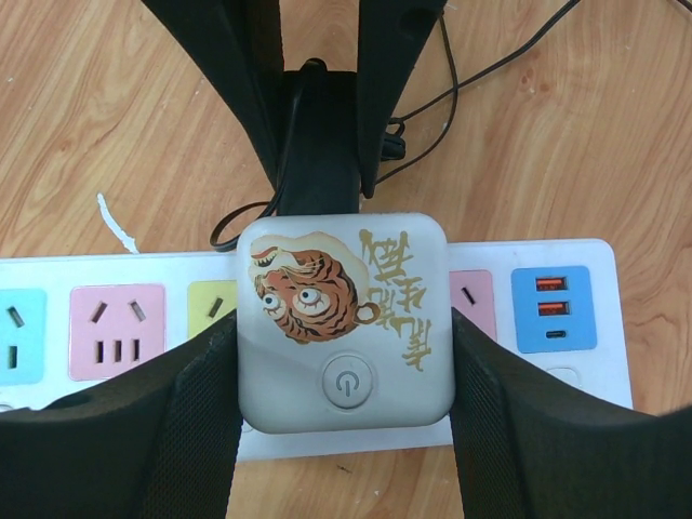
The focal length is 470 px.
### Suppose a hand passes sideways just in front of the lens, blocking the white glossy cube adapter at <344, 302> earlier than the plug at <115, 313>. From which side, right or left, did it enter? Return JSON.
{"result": "right"}

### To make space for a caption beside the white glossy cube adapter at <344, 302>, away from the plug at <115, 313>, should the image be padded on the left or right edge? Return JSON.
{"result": "right"}

